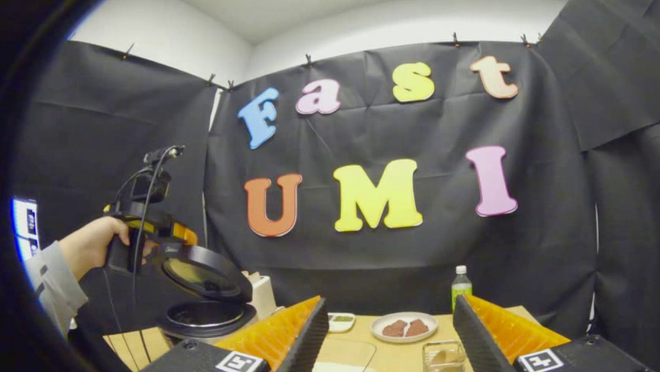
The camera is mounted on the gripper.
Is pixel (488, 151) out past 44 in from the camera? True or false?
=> false
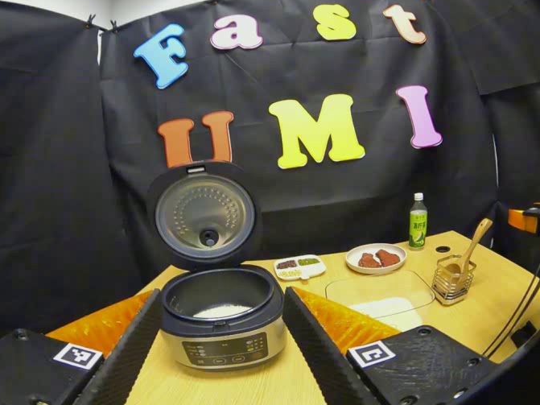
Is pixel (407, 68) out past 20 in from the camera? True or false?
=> true
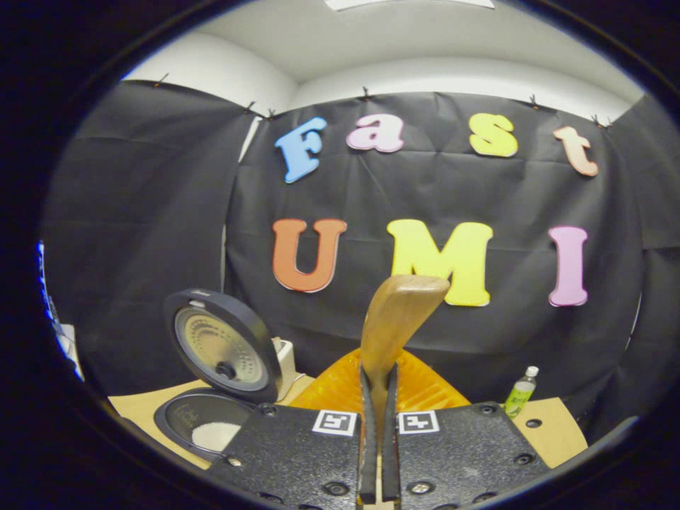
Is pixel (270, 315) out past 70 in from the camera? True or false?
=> false
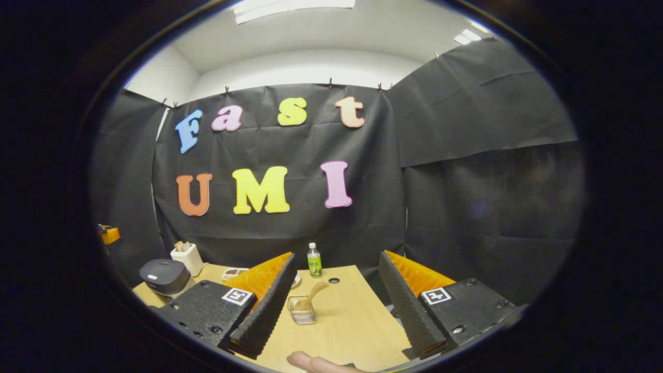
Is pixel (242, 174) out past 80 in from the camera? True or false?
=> false
